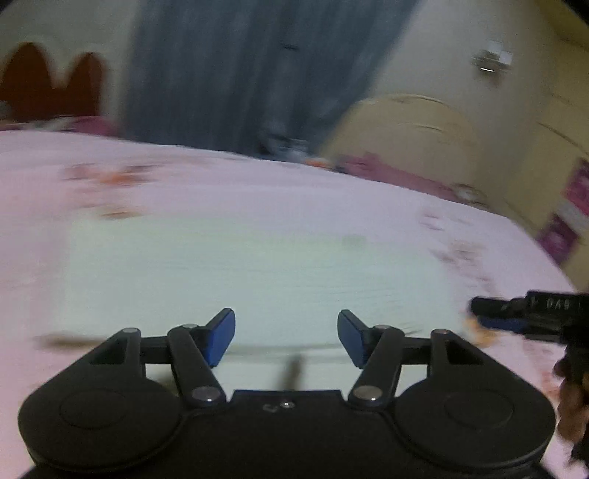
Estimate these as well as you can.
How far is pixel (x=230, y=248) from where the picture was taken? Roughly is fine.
10 inches
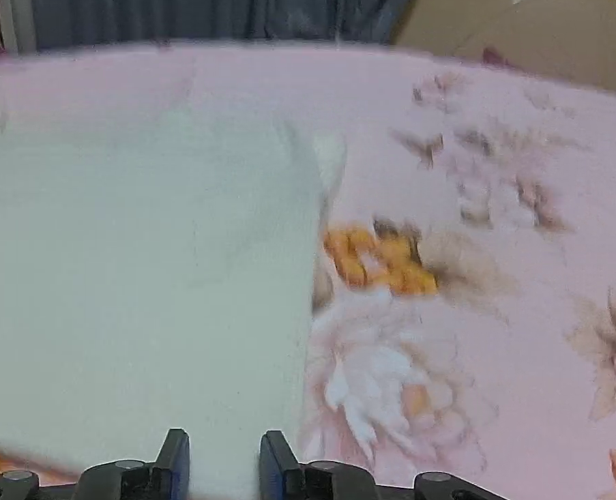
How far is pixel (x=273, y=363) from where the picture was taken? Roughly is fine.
7 inches
